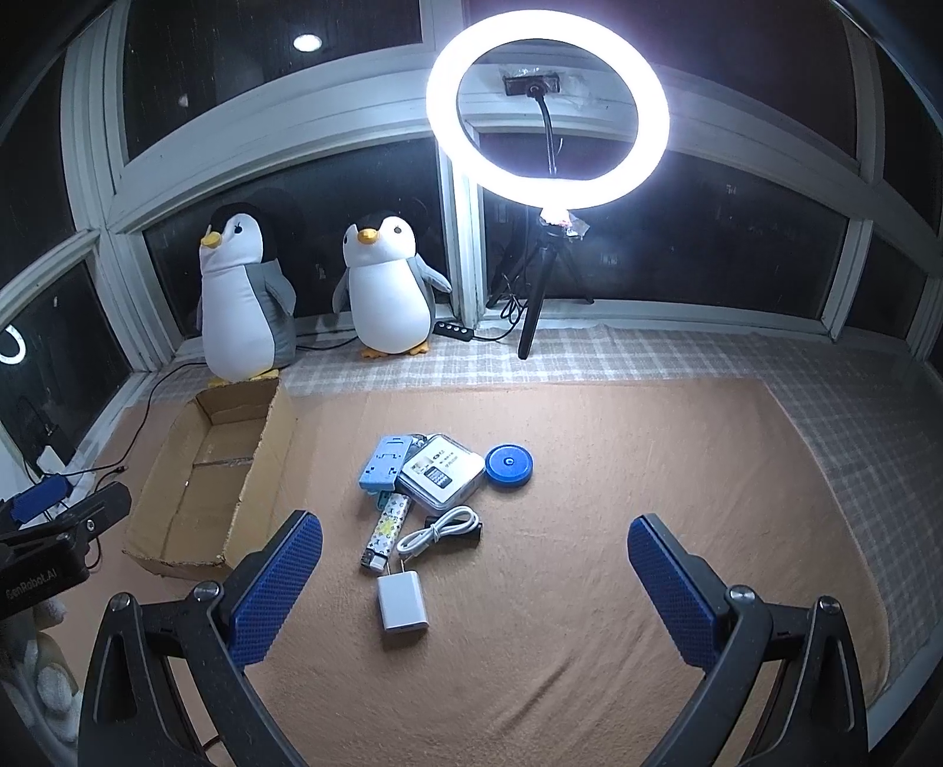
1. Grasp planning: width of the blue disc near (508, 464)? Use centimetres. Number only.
4.8
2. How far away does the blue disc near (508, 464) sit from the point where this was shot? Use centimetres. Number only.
36.5
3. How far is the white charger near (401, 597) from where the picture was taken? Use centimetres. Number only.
25.9
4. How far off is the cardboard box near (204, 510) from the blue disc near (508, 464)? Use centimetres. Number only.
36.5
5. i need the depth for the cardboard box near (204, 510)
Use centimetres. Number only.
33.7
